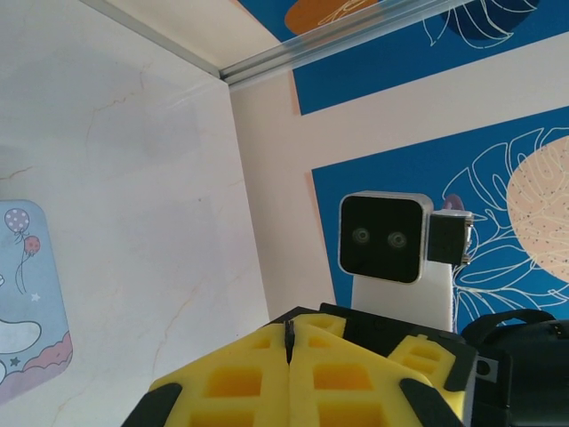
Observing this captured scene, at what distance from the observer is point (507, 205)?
56.8 centimetres

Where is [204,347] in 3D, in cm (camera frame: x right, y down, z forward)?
(-11.6, 19.7, 50.4)

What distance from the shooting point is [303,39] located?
0.671 m

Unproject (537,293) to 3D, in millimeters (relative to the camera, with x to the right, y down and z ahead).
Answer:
(404, 131, 554)

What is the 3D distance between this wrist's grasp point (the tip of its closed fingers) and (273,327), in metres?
0.010

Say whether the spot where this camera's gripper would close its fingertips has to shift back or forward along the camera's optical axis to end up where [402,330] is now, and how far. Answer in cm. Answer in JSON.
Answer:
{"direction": "forward", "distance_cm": 6.6}

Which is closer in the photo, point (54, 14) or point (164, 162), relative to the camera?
point (54, 14)

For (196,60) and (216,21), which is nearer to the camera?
(216,21)

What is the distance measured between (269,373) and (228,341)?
526 millimetres

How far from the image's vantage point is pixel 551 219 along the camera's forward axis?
21.42 inches

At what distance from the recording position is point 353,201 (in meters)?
0.174

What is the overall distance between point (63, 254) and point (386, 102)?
55.9cm

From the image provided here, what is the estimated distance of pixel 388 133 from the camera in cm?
64.1

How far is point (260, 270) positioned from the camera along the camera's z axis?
69.1 centimetres

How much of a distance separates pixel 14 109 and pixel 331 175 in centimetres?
50.0

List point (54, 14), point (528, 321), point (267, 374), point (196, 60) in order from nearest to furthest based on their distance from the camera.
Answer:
point (267, 374) < point (528, 321) < point (54, 14) < point (196, 60)

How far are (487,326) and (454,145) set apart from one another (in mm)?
455

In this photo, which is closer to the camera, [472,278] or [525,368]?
[525,368]

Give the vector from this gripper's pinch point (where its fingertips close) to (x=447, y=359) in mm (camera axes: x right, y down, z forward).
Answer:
(56, 18, 30)

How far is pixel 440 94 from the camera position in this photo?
1.985ft

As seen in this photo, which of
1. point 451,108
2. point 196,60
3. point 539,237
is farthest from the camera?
point 196,60

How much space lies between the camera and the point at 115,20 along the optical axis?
0.466 meters

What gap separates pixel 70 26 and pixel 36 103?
11.9 centimetres

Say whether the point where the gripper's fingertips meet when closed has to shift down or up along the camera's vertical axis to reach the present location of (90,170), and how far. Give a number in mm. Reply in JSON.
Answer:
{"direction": "up", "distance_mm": 81}

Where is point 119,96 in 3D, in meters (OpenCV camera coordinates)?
(-0.214, -0.148, 0.447)

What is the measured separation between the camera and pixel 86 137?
0.392 m

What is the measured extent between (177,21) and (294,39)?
0.748 ft
